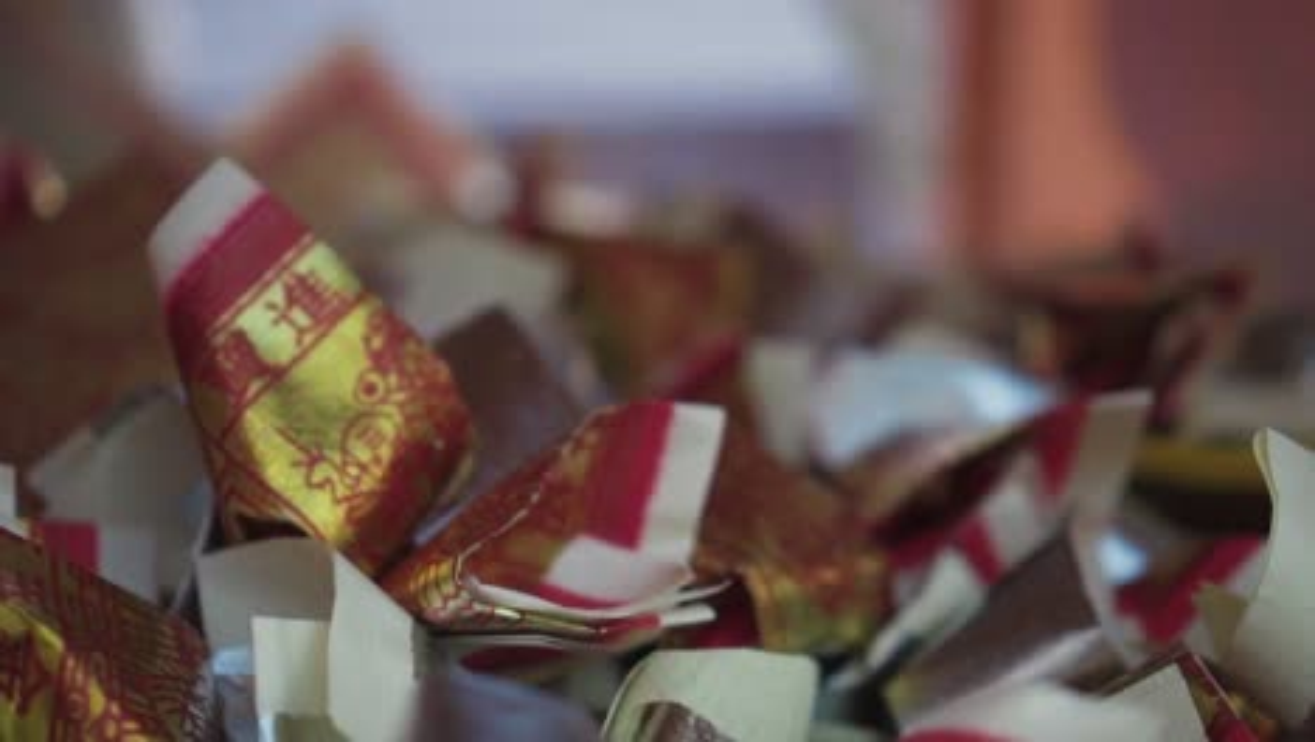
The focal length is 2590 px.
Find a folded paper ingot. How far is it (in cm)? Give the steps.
Location: (302, 378)
Edges: (189, 192), (403, 543)
Size in pixels = √((403 - 189)² + (543 - 192)²) = 411 px
Physical size ≈ 7.5 cm
Depth = focal length × physical size / size in pixels = 2590 × 7.5 / 411 = 47.3 cm
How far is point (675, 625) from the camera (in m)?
0.467
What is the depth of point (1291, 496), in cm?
46.2
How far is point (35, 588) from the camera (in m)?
0.429
